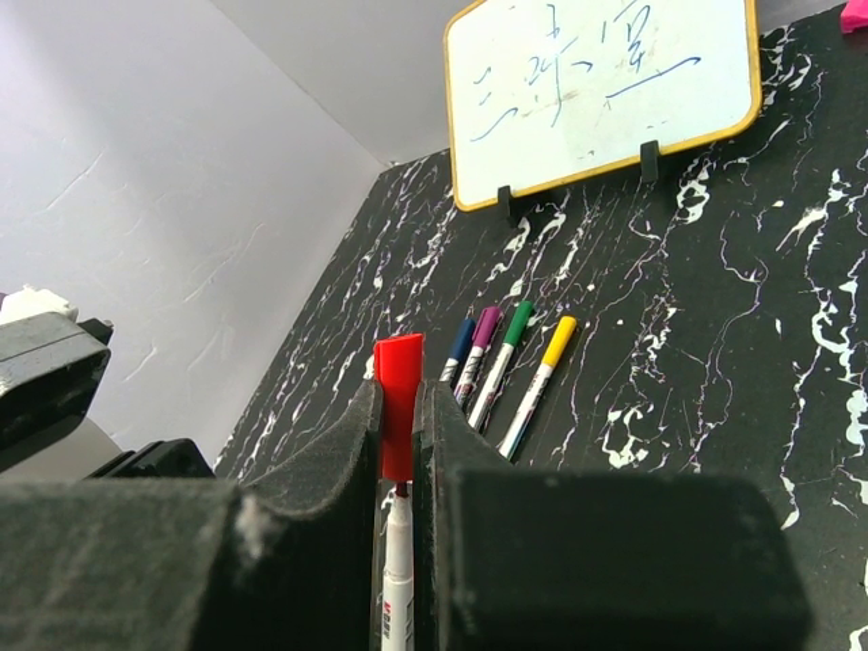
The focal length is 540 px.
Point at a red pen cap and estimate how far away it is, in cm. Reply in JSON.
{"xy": [399, 353], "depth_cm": 14.1}
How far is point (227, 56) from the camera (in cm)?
75.3
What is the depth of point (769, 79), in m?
0.411
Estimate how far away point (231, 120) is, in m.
0.759
